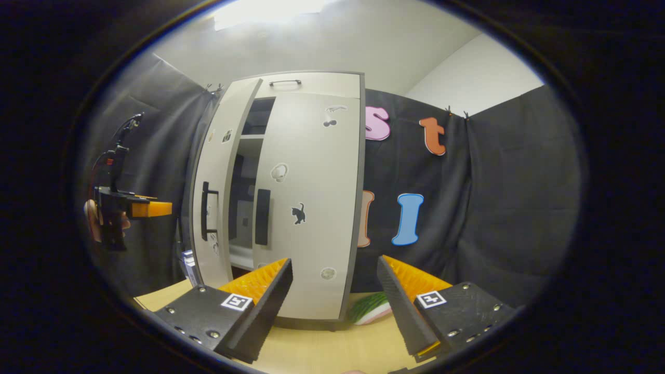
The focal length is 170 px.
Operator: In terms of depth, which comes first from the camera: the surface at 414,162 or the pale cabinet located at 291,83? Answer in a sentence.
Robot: Comparing the surface at 414,162 and the pale cabinet located at 291,83, the smaller distance from the camera belongs to the pale cabinet located at 291,83.
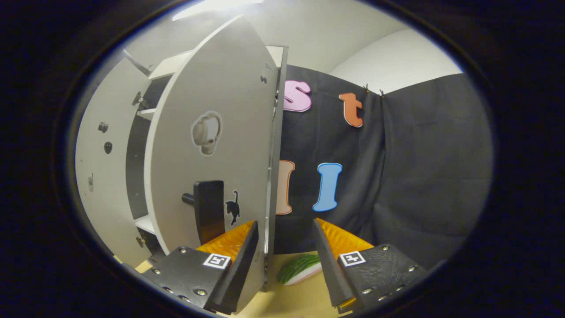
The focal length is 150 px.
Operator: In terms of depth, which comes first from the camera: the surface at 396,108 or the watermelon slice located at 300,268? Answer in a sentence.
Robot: Comparing the surface at 396,108 and the watermelon slice located at 300,268, the smaller distance from the camera belongs to the watermelon slice located at 300,268.
